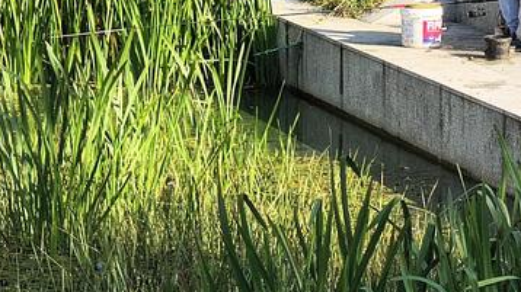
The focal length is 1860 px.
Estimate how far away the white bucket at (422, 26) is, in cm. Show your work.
Endpoints: (422, 4), (422, 48)
Actual size ≈ 31.0 cm
Size in pixels = 48 - 4 = 44 px
Depth = focal length · actual size / size in pixels = 1860 · 31.0 / 44 = 1310.5 cm
